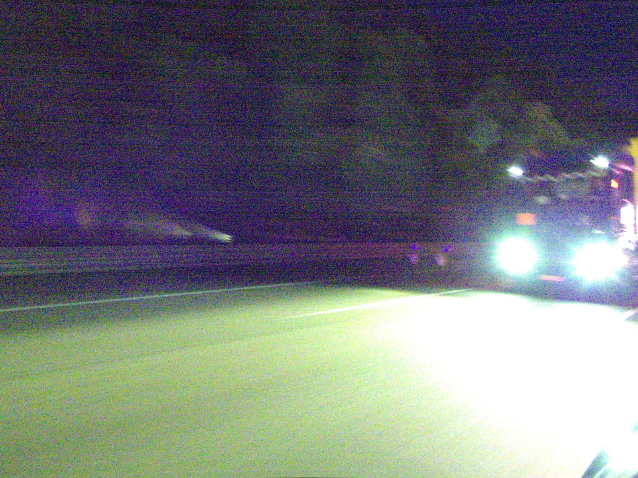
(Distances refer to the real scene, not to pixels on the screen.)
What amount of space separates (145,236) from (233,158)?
559 centimetres

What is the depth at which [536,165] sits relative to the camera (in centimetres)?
1069

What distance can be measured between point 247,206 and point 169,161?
4.34m

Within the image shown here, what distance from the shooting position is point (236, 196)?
18616 millimetres

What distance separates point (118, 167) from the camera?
15957mm

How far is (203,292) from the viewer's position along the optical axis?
9707mm

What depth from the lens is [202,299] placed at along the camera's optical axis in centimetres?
866

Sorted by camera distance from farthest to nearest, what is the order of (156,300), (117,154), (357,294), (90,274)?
(117,154)
(90,274)
(357,294)
(156,300)

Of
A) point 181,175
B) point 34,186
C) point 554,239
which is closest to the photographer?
point 554,239

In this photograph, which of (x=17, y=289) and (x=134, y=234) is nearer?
(x=17, y=289)

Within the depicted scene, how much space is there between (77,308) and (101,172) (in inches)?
384

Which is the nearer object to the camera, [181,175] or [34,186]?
[34,186]

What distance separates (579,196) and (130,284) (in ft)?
39.2

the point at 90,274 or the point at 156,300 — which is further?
the point at 90,274

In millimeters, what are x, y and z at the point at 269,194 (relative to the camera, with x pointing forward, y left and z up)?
(20499, 2579, 2224)

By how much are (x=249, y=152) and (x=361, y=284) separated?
35.1 ft

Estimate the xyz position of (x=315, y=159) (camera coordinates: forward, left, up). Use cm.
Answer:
(2133, 21, 413)

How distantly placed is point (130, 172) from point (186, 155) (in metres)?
2.39

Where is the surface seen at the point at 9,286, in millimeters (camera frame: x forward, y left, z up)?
(10178, 8061, -1205)

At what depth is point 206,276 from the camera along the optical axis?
13.3m

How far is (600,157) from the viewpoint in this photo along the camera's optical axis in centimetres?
968

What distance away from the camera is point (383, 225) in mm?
25122

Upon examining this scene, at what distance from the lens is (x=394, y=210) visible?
26997 mm
